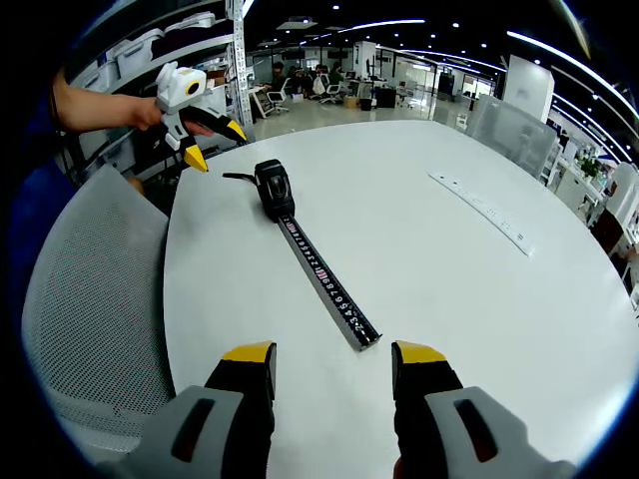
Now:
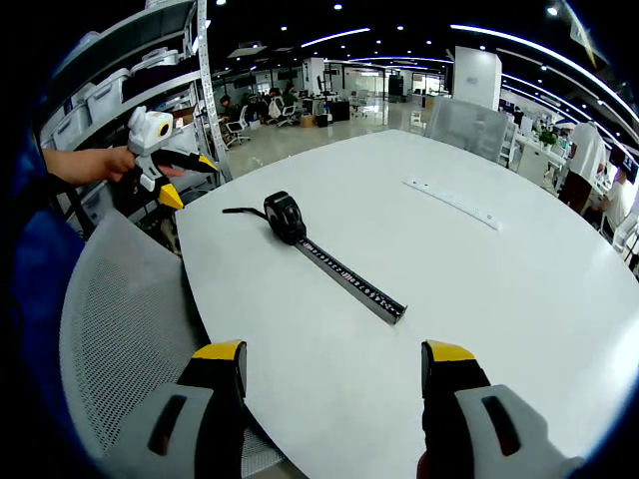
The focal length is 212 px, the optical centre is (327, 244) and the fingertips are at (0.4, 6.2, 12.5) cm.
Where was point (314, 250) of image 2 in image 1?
[295, 234]
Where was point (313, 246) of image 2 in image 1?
[296, 228]
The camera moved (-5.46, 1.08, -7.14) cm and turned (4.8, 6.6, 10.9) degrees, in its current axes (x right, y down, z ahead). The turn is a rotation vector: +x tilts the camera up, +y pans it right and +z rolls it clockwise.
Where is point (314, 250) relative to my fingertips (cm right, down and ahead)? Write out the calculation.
In image 1: (295, 234)
Lens distortion: small
With the camera's turn undone = (295, 234) rotated by (-4.8, -6.6, -10.9) degrees = (270, 260)
Parallax in x = 270 - 314 = -44 px
Pixels from centre = 270 - 327 = -57 px
Depth = (focal length * move right - pixels from centre * move ahead) / parallax = (212 * (-5.46) - (-57) * (-7.14)) / (-44) = (-1157.52 - 406.98) / (-44) = -1564.5 / (-44) = 35.6 cm
Right of the camera = (x - centre x) * depth / focal length = (314 - 327) * 35.6 / 212 = -2.2 cm
Down from the camera = (y - centre y) * depth / focal length = (250 - 244) * 35.6 / 212 = 1.0 cm
Offset = (right, down, depth) - fingertips = (-2.2, 1.0, 35.6) - (0.4, 6.2, 12.5) = (-2.6, -5.2, 23.1) cm
Is that point where the fingertips would close? no
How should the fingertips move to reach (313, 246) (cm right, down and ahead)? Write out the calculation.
In image 1: (296, 228)
Lens distortion: small
With the camera's turn undone = (296, 228) rotated by (-4.8, -6.6, -10.9) degrees = (270, 254)
Parallax in x = 270 - 313 = -43 px
Pixels from centre = 270 - 327 = -57 px
Depth = (focal length * move right - pixels from centre * move ahead) / parallax = (212 * (-5.46) - (-57) * (-7.14)) / (-43) = (-1157.52 - 406.98) / (-43) = -1564.5 / (-43) = 36.4 cm
Right of the camera = (x - centre x) * depth / focal length = (313 - 327) * 36.4 / 212 = -2.4 cm
Down from the camera = (y - centre y) * depth / focal length = (246 - 244) * 36.4 / 212 = 0.3 cm
Offset = (right, down, depth) - fingertips = (-2.4, 0.3, 36.4) - (0.4, 6.2, 12.5) = (-2.8, -5.9, 23.9) cm
Is that point where the fingertips would close? no
